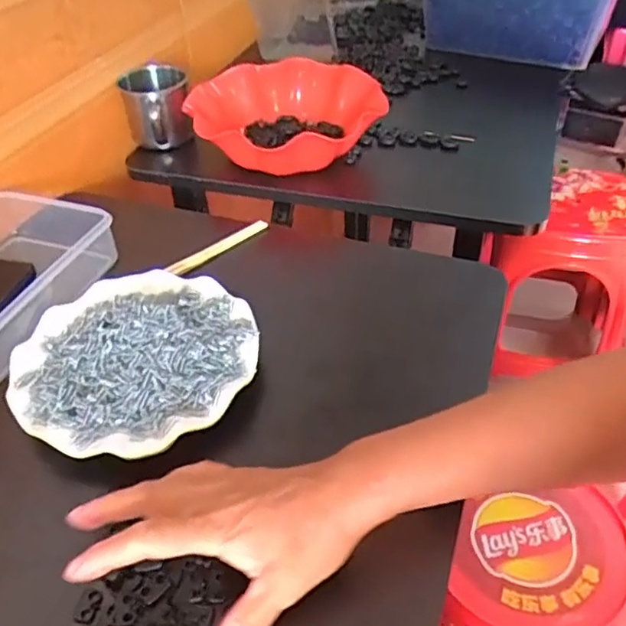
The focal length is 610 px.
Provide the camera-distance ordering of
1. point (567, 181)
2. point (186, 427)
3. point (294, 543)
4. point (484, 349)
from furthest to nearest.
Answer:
point (567, 181)
point (484, 349)
point (186, 427)
point (294, 543)

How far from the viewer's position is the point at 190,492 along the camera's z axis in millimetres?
360

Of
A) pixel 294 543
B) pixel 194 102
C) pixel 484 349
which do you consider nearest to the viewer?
pixel 294 543

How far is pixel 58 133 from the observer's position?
0.725 meters

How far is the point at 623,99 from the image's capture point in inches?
75.00

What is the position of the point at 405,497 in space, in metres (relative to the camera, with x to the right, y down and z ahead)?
(0.052, 0.105, 0.346)

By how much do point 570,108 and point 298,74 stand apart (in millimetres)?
1578

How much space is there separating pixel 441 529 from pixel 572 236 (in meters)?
0.911

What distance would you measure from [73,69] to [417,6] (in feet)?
2.210

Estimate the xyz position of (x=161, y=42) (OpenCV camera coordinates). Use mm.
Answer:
(-212, -379, 858)

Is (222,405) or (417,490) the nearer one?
(417,490)

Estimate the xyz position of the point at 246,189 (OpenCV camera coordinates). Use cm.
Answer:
(-7.6, -14.2, 70.3)

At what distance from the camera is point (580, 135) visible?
215.5 cm

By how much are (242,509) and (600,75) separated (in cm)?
180.0

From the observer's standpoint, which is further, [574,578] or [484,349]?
[574,578]

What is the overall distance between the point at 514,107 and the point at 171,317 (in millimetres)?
742

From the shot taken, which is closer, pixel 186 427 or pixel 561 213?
pixel 186 427

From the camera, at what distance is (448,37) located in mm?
981

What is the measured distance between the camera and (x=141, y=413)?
1.409 feet

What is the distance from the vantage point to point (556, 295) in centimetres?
166.0

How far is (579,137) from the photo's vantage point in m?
2.157

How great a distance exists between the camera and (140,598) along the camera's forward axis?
0.350 m

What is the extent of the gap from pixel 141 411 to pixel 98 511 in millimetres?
84
